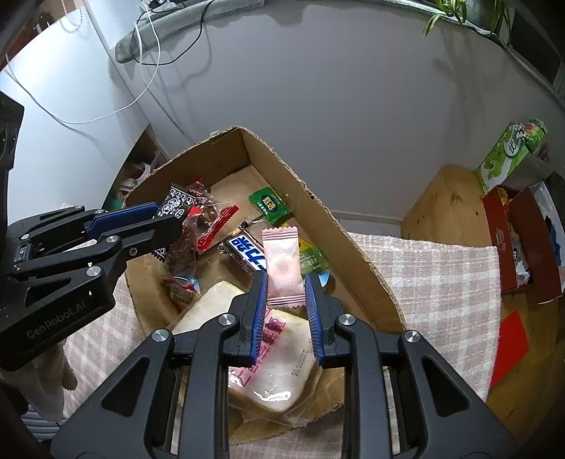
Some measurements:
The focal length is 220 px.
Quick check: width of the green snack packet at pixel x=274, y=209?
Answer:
about 2.4 centimeters
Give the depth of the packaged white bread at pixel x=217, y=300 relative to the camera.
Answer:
about 15.8 centimeters
